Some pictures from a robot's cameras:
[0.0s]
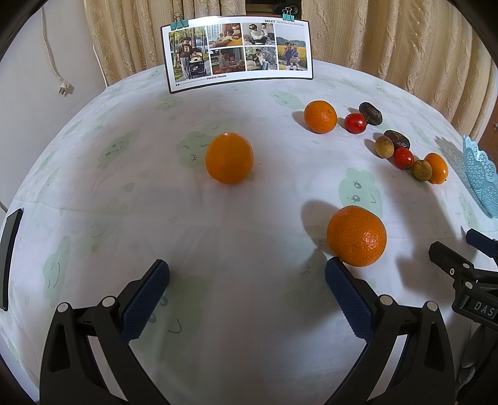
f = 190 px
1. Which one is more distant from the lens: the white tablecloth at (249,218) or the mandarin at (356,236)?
white tablecloth
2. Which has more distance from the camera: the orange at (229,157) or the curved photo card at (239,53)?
curved photo card
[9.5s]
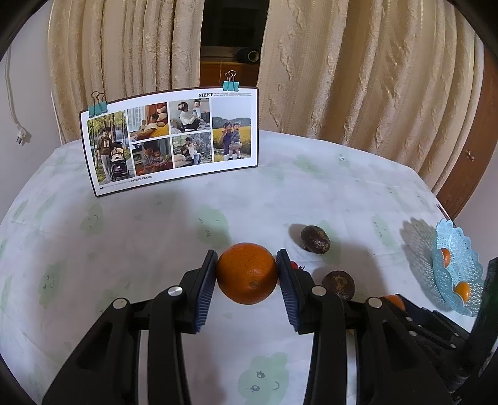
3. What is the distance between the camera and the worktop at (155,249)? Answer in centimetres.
20.3
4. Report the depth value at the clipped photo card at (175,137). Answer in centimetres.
26.4
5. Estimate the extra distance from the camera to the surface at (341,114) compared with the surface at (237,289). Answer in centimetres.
45.7
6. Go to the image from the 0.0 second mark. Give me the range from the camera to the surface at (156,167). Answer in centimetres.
16.8
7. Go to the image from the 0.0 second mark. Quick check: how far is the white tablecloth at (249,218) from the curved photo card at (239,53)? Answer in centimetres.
32.2
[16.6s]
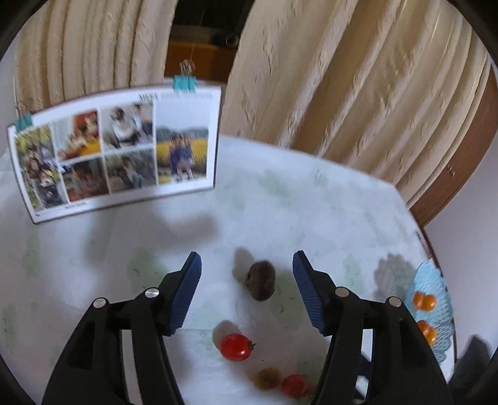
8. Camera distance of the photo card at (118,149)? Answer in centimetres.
17.6
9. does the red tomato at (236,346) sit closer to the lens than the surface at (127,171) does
Yes.
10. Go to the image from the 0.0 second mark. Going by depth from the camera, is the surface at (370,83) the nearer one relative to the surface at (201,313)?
No.
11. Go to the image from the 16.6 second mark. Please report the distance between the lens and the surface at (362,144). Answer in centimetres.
55.7
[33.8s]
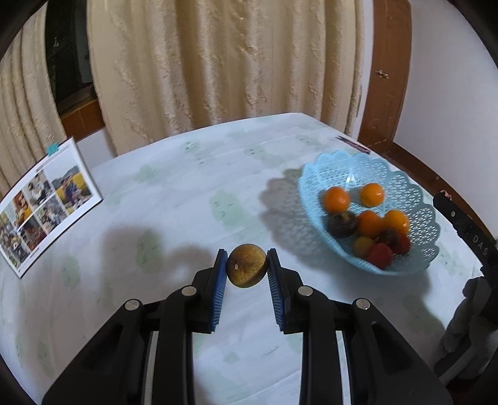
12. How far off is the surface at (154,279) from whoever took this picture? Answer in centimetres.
19.4
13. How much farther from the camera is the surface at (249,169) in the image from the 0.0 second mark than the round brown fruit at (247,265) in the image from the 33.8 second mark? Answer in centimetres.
3.7
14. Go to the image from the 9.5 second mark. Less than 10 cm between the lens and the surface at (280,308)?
No.
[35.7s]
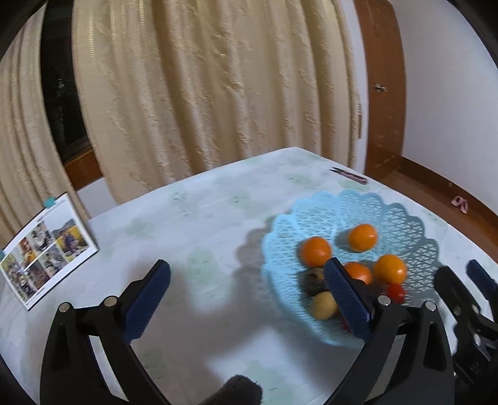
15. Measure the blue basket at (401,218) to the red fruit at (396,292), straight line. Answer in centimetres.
11.1
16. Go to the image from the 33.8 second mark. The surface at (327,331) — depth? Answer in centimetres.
5.1
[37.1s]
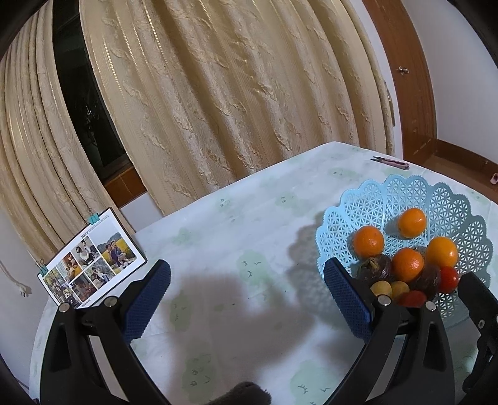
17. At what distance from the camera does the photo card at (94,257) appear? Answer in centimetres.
30.4
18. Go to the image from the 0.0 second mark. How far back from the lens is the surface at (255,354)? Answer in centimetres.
8.3
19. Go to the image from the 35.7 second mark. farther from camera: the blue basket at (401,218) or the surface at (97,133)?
surface at (97,133)
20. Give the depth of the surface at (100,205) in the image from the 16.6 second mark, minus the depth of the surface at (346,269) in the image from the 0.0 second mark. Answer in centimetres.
10.6
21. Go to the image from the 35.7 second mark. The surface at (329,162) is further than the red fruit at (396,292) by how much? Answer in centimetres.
32.5
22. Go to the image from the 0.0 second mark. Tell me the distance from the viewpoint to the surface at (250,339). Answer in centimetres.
8.8
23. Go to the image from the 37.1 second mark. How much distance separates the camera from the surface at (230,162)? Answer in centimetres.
70.3
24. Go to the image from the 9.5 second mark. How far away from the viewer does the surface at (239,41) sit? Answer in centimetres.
55.1
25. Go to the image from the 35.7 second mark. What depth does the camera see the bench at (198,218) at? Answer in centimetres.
34.6
